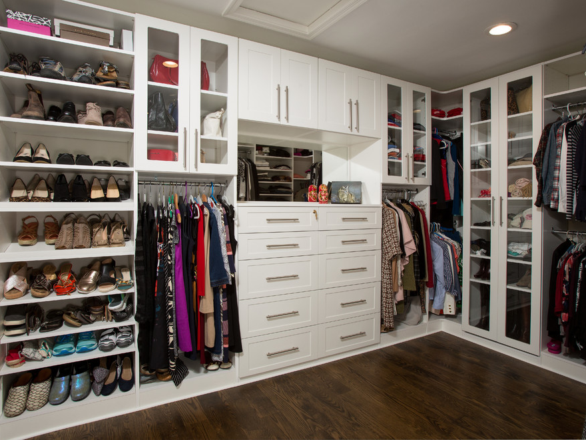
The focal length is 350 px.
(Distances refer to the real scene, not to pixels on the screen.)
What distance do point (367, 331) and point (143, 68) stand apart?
8.52 ft

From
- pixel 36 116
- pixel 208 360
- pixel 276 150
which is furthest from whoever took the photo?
pixel 276 150

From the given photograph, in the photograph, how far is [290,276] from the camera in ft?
8.52

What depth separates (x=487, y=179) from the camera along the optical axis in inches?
125

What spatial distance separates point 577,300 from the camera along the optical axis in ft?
8.08

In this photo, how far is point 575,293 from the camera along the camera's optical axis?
2476 mm

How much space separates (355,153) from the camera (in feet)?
10.9

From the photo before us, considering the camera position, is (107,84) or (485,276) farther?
(485,276)

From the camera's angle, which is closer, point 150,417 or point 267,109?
point 150,417

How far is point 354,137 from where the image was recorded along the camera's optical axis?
3038 millimetres

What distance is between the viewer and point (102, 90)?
2079 millimetres

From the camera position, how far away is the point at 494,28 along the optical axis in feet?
8.21

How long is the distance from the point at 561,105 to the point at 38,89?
3.78m

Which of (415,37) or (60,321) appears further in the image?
(415,37)

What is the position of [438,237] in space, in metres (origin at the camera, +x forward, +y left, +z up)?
(3.43, -1.44, -0.17)

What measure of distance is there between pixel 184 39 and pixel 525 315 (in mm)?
3339

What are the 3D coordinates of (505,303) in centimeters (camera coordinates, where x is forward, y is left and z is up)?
(303, -185, -73)

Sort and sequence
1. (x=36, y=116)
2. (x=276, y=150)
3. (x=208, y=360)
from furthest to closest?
1. (x=276, y=150)
2. (x=208, y=360)
3. (x=36, y=116)

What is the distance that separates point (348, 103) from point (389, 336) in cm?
210

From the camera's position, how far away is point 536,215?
2.79 m

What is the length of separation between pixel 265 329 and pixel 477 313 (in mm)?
2071

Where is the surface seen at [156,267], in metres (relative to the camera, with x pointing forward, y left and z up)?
(2.13, 0.83, -0.29)

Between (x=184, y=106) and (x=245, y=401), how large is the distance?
1946 mm
